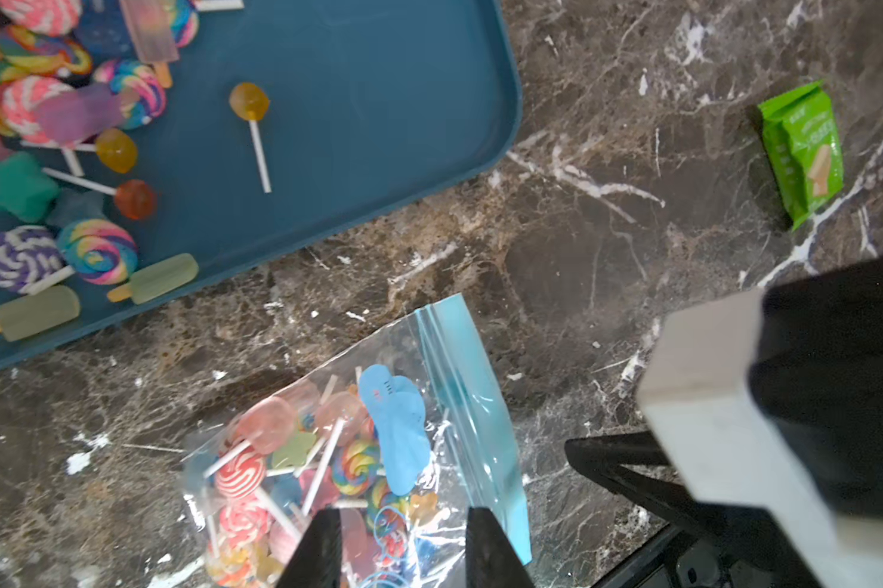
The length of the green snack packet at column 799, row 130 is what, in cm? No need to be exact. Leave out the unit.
7
